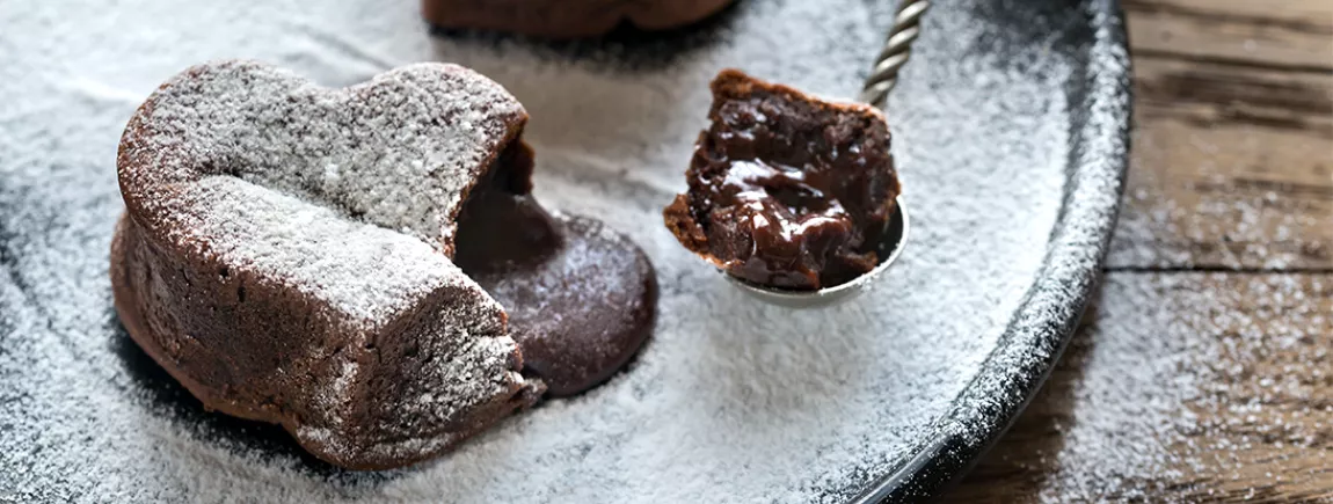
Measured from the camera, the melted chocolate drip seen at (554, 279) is 32 cm away.
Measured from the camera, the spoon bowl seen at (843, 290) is 32 cm away.
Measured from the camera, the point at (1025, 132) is 36 cm away.
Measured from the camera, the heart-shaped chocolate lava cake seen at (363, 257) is 29 cm away.
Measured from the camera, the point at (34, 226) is 33 cm away.
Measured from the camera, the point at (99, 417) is 31 cm away.
